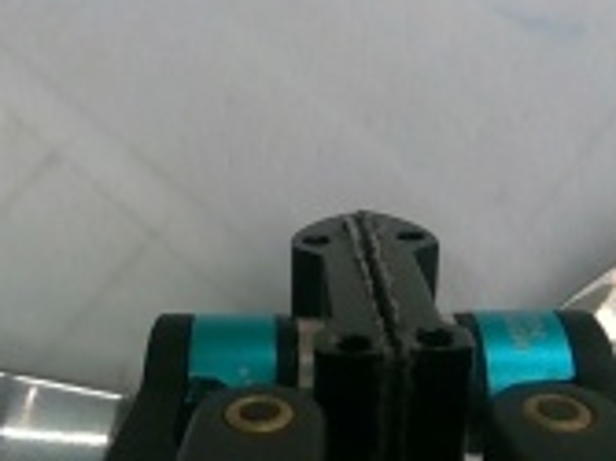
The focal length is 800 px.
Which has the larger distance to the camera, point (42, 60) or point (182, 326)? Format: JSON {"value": "point (42, 60)"}
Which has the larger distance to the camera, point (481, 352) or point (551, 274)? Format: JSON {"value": "point (551, 274)"}
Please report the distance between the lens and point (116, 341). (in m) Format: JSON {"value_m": 0.110}
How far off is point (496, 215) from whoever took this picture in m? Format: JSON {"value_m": 0.117}
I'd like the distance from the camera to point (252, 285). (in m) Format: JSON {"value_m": 0.113}
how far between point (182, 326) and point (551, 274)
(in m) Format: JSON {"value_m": 0.057}
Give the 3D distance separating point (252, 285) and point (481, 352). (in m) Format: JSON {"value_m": 0.042}
